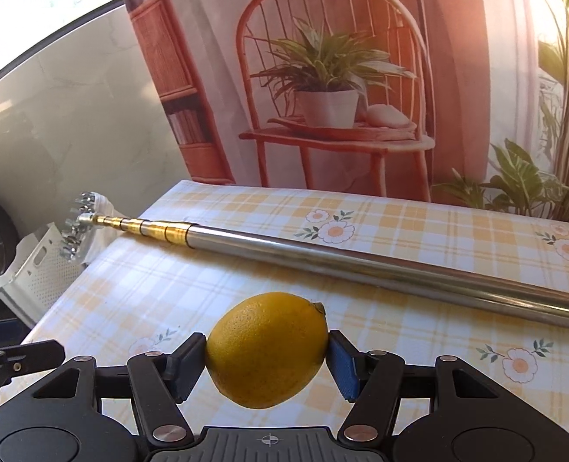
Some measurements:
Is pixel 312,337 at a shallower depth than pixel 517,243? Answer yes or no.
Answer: Yes.
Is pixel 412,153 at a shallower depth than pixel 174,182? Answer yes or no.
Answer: Yes.
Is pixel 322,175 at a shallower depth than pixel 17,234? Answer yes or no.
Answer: Yes.
